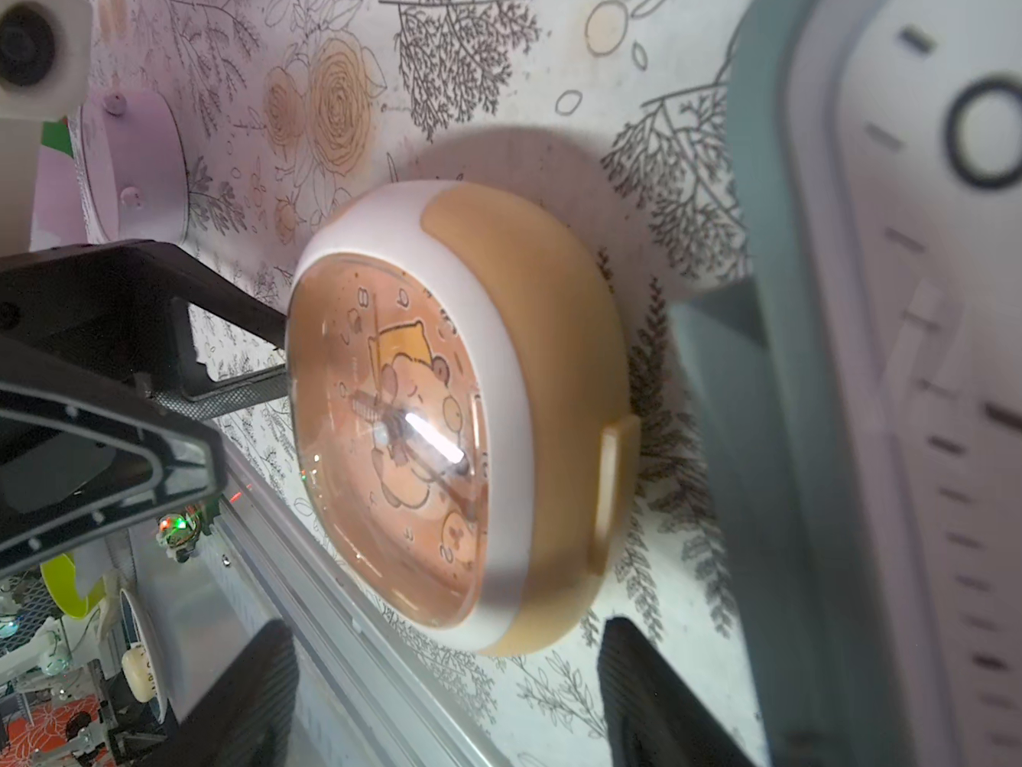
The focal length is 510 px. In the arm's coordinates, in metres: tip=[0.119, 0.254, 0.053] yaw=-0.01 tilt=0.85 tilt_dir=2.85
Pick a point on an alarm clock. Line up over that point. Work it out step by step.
Alarm clock: at (455, 345)
Where the gripper would land: (594, 548)
Error right in the picture: about -0.008 m
Error up in the picture: about 0.052 m
Picture right, in the arm's axes = (cos(yaw), sin(yaw)) = (cos(-0.01), sin(-0.01)) = (1.000, -0.010)
Picture up, in the arm's axes = (-sin(yaw), cos(yaw)) = (0.010, 1.000)
Move = error right * picture right + error up * picture up = -0.008 * (1.000, -0.010) + 0.052 * (0.010, 1.000) = (-0.007, 0.052) m
Target = tip + move = (0.119, 0.254) + (-0.007, 0.052) = (0.112, 0.306) m
Distance to move = sqrt((-0.007)^2 + 0.052^2) = 0.052 m
Already lined up (within 0.02 m)? 0.052 >= 0.02, so no
